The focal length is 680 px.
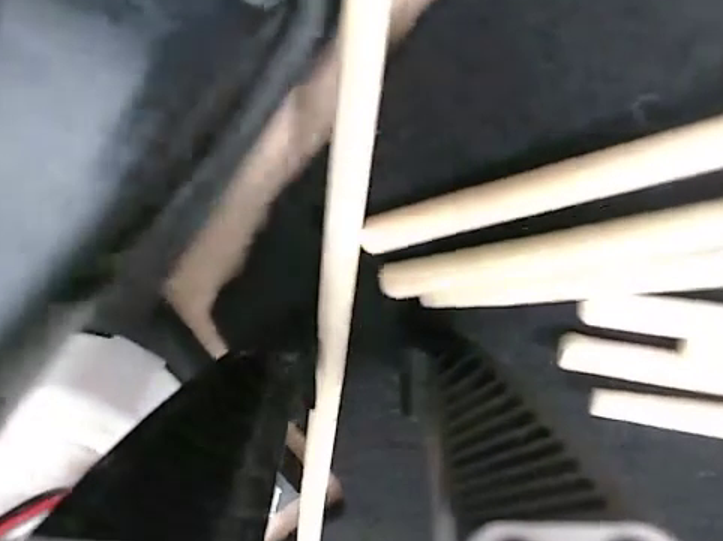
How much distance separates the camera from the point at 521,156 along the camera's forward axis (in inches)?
3.67

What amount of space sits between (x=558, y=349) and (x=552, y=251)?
25mm

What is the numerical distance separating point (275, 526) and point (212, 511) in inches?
4.04

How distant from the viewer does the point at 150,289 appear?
0.413ft

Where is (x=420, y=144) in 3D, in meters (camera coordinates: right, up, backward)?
(0.008, 0.018, -0.095)

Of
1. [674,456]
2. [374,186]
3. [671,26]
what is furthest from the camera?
[674,456]

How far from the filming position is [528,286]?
0.339ft

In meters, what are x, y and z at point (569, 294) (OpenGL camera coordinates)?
(0.031, -0.004, -0.103)

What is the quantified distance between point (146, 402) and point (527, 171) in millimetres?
82

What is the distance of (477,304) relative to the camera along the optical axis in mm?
109

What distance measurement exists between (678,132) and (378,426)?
0.274 feet

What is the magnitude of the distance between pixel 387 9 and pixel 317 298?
56 mm

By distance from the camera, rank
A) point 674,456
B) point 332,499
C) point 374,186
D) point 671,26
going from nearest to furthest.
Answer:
1. point 671,26
2. point 374,186
3. point 674,456
4. point 332,499

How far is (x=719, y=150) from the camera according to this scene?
0.271 ft

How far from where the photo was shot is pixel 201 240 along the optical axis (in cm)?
12.0

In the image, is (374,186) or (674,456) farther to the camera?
(674,456)

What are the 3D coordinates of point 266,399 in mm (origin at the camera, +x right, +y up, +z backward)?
(-15, -20, -109)

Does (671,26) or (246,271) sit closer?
(671,26)

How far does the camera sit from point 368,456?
14.9 cm

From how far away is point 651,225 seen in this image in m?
0.093

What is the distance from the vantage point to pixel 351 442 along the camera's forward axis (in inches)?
5.80
